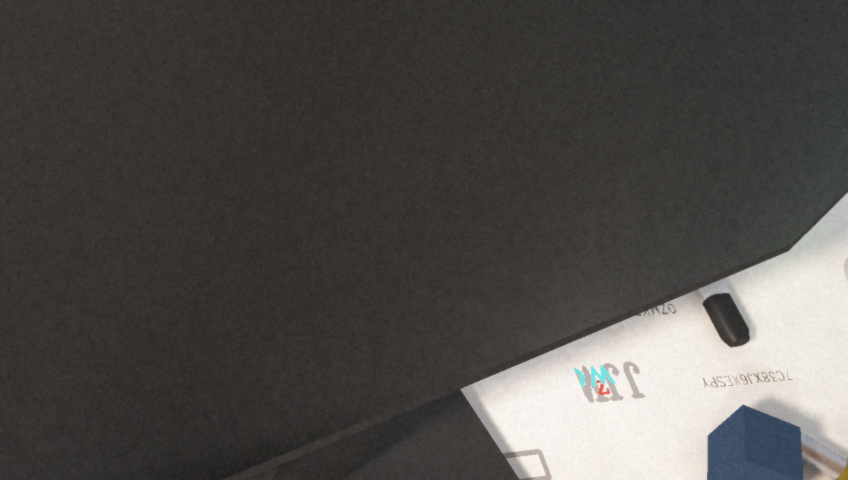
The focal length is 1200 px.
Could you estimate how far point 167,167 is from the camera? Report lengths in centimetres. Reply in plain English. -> It's about 23.7 cm away.
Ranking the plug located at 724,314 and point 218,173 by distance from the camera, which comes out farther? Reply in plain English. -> That's the plug located at 724,314.
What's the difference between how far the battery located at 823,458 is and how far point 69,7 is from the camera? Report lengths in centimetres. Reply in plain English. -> by 47.8 cm
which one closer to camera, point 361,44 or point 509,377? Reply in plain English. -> Point 361,44, I think.
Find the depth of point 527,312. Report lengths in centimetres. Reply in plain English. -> 45.4 cm, roughly.
